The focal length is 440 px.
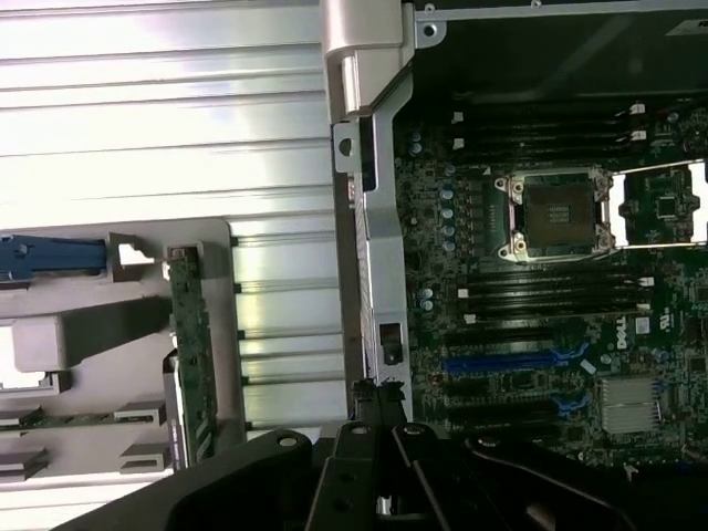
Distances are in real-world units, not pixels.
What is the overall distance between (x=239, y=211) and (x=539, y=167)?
249 millimetres

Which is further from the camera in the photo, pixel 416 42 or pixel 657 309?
pixel 657 309

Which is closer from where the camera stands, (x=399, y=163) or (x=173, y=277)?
(x=173, y=277)

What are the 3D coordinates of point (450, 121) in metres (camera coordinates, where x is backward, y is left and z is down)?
(-0.344, -0.078, -0.119)

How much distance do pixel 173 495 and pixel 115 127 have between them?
36.8 cm

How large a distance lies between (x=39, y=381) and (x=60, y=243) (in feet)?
0.48

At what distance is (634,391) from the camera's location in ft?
1.14

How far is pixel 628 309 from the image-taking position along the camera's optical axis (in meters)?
0.35

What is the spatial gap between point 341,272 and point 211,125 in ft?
0.54

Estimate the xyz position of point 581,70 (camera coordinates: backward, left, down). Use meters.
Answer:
(-0.295, -0.157, -0.138)

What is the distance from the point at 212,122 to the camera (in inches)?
14.34

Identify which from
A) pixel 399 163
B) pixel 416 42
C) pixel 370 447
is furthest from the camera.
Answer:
pixel 399 163

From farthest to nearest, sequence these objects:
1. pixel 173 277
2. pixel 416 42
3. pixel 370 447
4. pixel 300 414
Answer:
pixel 300 414
pixel 173 277
pixel 416 42
pixel 370 447

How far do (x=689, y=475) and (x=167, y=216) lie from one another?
1.596 feet

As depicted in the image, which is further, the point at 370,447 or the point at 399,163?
the point at 399,163

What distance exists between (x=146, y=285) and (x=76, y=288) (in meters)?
0.06

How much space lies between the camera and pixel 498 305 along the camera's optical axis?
35.2cm

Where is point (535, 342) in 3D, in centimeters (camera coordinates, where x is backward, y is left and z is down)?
(-35.4, -14.9, 5.8)

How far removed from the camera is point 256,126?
364 mm

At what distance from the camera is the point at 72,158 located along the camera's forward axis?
366mm

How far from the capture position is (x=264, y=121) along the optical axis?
0.36 meters

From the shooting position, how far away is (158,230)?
1.191 feet

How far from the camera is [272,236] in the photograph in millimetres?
368
